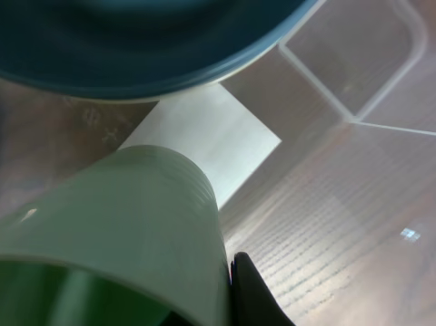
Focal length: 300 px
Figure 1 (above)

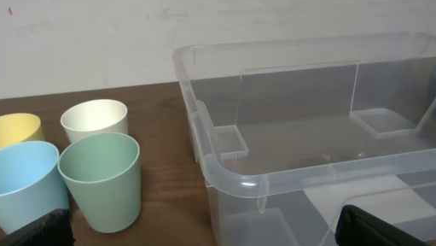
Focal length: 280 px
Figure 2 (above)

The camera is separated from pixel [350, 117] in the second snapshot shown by 48.5 centimetres.
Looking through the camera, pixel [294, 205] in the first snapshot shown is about 19.2 centimetres away.
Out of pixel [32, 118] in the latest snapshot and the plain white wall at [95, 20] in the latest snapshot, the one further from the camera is the plain white wall at [95, 20] in the latest snapshot.
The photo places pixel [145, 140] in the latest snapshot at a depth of 42.7 centimetres.
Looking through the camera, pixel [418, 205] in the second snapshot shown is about 24.8 centimetres away.
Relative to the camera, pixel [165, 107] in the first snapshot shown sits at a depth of 17.8 centimetres.
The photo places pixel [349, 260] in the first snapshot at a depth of 20.0 centimetres.
